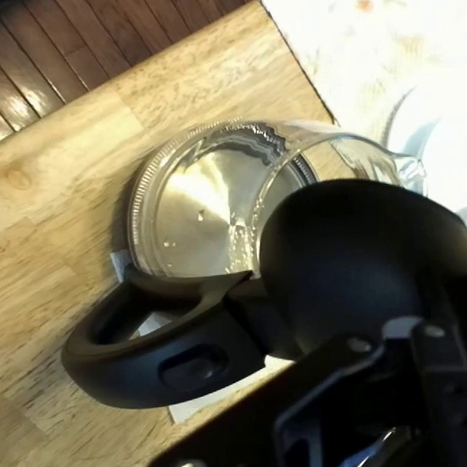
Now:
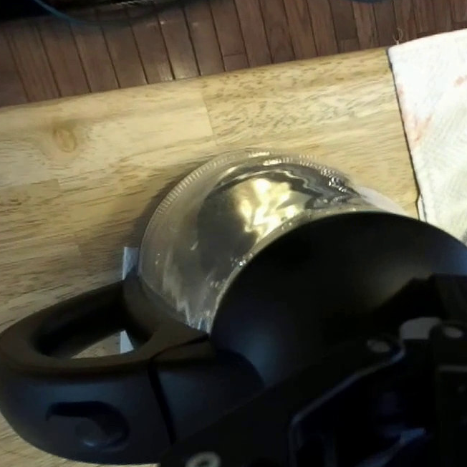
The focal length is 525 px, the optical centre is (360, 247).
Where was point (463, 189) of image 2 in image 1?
[367, 101]
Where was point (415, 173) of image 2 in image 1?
[323, 102]
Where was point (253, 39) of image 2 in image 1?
[87, 28]
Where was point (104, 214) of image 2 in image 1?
[81, 232]
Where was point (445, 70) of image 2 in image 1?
[315, 2]
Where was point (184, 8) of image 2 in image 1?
[1, 19]
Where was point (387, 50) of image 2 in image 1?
[261, 1]
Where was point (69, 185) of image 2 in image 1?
[39, 218]
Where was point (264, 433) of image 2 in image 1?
on the gripper
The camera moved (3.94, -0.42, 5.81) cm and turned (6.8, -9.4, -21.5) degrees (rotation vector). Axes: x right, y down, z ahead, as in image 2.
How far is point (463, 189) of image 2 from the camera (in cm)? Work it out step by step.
Match in image 1: (367, 101)
Lens distortion: small
With the camera's turn undone = (367, 101) rotated by (-6.8, 9.4, 21.5) degrees = (493, 191)
Parallax in x = 493 − 463 = 30 px
Pixels from centre = 493 − 360 = 133 px
Depth = (focal length × move right − pixels from centre × move ahead) ÷ parallax = (525 × 3.94 − 133 × 5.81) ÷ 30 = (2068.5 − 772.73) ÷ 30 = 1295.77 ÷ 30 = 43.2 cm
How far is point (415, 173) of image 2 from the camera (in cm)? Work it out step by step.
Match in image 1: (323, 102)
Lens distortion: small
With the camera's turn undone = (323, 102) rotated by (-6.8, 9.4, 21.5) degrees = (451, 177)
Parallax in x = 451 − 415 = 36 px
Pixels from centre = 451 − 360 = 91 px
Depth = (focal length × move right − pixels from centre × move ahead) ÷ parallax = (525 × 3.94 − 91 × 5.81) ÷ 36 = (2068.5 − 528.71) ÷ 36 = 1539.79 ÷ 36 = 42.8 cm
